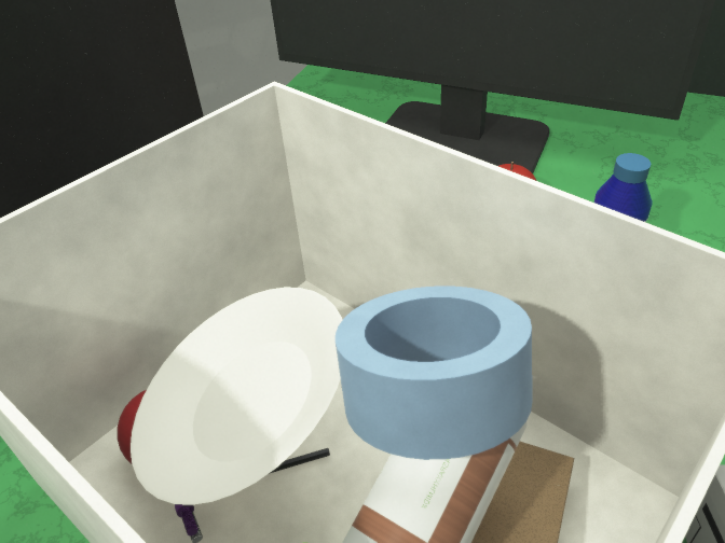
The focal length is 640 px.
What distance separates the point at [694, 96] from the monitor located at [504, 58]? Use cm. 36.5 centimeters.
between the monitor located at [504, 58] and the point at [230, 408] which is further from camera The monitor located at [504, 58].
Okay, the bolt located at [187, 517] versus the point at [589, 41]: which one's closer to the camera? The bolt located at [187, 517].
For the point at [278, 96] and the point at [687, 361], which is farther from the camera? The point at [278, 96].
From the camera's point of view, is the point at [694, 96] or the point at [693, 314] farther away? The point at [694, 96].
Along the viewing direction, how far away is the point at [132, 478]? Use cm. 50.7 centimeters.
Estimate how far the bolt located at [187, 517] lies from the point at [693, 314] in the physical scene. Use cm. 36.2 centimeters.
